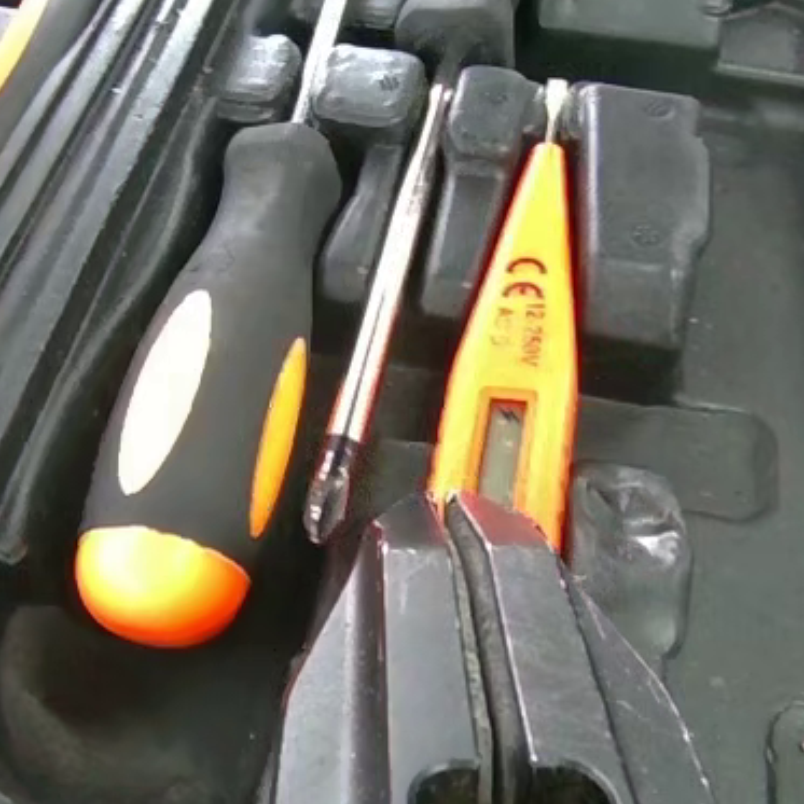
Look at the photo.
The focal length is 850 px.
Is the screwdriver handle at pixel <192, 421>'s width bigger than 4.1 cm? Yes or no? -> No.
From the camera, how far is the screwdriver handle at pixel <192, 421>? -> 10.8 cm.
